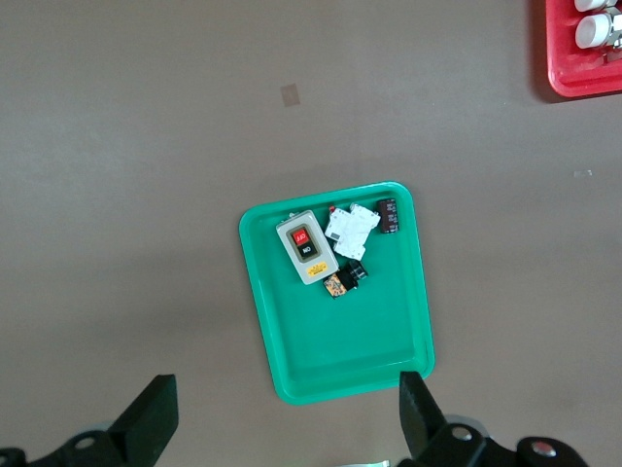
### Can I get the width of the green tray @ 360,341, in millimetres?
About 264 mm

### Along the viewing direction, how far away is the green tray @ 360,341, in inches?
About 24.7 in

